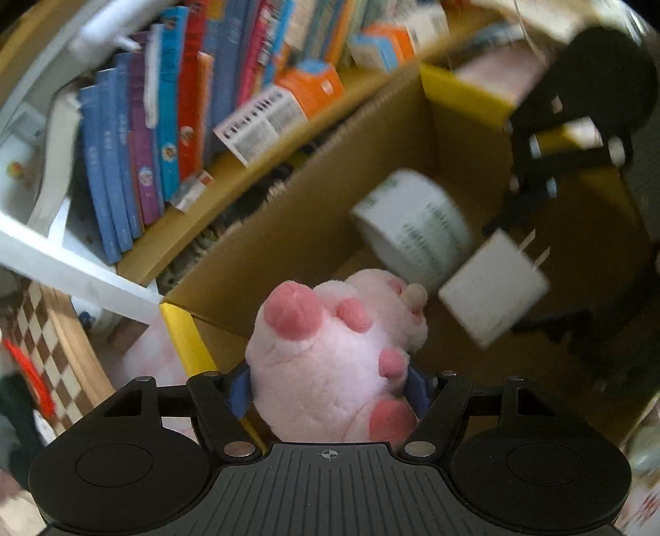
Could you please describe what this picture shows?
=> A black gripper is grasping a pink stuffed toy above a cardboard box that holds a white roll and a plug adapter, with a row of colorful books on a wooden shelf nearby.
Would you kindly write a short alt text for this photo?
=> A robot gripper holds a soft pink toy over an open cardboard box beside a shelf of books.
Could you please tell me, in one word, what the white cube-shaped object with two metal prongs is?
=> Charger
Length of the straight line joining the pink plush at (334, 355) and the cardboard box at (289, 231)?
=> 10.7 centimeters.
Guess how far the pink plush at (334, 355) is from the lens.
=> 11.3 centimeters.
Depth of the spot at (120, 279) from the viewer?
=> 29.0 centimeters.
Of the two, the cardboard box at (289, 231) and the spot at (512, 203), which is closest to the camera?
=> The spot at (512, 203).
